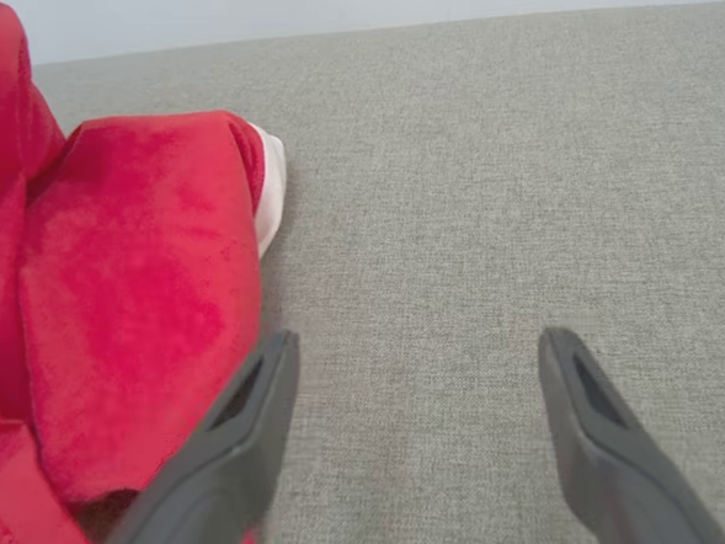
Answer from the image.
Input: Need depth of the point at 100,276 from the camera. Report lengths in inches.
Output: It's about 7.7in away.
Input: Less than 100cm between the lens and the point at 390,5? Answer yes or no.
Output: Yes.
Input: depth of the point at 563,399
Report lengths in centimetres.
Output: Around 8.7cm.
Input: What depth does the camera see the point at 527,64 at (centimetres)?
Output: The point at 527,64 sits about 30.4cm away.
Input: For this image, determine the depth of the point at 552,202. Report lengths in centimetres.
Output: The camera is 22.2cm from the point at 552,202.
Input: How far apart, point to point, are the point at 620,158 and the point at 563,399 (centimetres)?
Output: I'd say 17.5cm.
